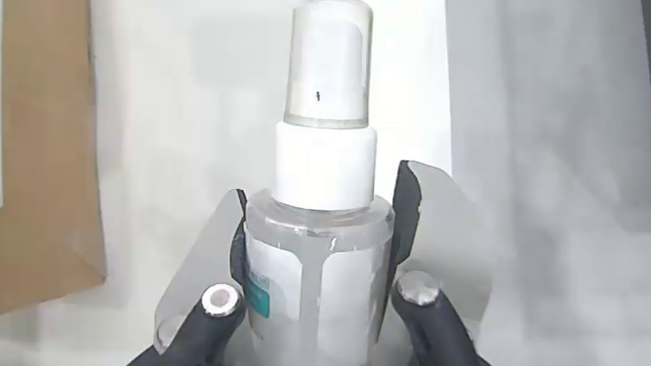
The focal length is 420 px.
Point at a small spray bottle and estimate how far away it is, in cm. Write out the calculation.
Location: (317, 233)
Edges: (246, 233), (391, 234)
Apparent span = √((391 - 246)² + (234 - 233)²) = 145 px
Actual span ≈ 3.5 cm
Distance from the camera = focal length × actual span / apparent span = 420 × 3.5 / 145 = 10.1 cm
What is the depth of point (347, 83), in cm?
9.5
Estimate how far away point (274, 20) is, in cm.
24.3
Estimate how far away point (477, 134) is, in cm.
78.4
